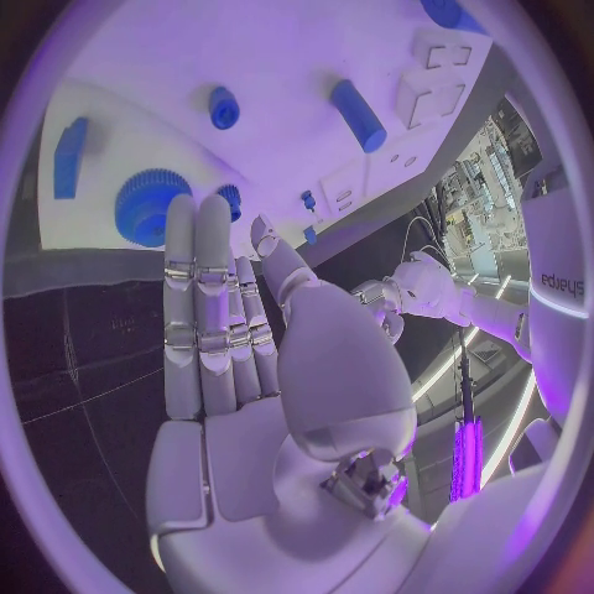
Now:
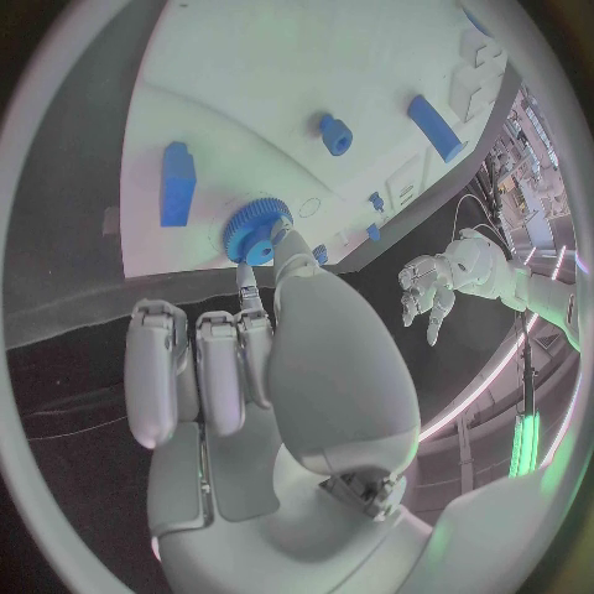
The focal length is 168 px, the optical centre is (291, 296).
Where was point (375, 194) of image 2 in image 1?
[307, 193]
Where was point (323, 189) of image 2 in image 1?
[239, 176]
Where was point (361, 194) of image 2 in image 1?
[290, 189]
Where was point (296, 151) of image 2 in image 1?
[187, 126]
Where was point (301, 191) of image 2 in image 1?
[212, 174]
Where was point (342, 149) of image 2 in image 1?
[227, 121]
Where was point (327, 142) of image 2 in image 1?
[210, 114]
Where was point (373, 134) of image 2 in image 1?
[285, 116]
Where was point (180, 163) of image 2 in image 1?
moved
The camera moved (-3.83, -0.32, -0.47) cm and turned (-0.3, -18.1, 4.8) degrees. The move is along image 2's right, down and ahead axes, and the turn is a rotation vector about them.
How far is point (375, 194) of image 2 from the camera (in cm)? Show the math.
Match in image 1: (307, 193)
Lens distortion: too large to triangulate
Depth by eye ≈ 18.1 cm
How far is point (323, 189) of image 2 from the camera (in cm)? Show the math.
Match in image 1: (239, 176)
Lens distortion: too large to triangulate
Depth by eye ≈ 13.5 cm
